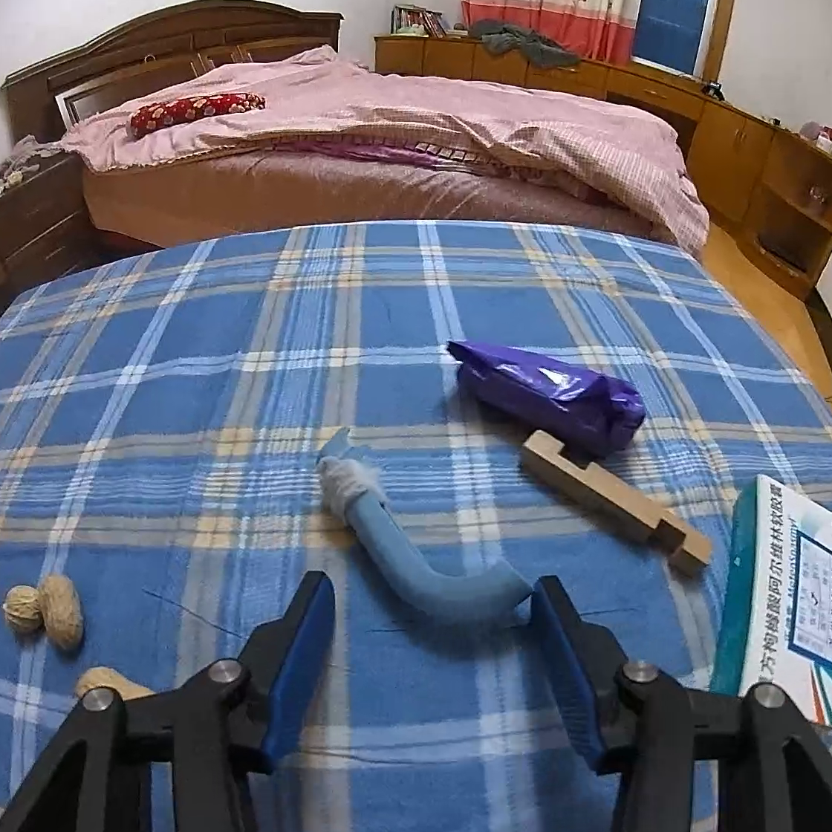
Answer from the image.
camera-to-wooden block distance	14 centimeters
pixel of the blue plaid table	(158, 392)
the purple wrapper depth value	15 centimeters
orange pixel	not found
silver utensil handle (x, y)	not in this picture
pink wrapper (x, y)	not in this picture
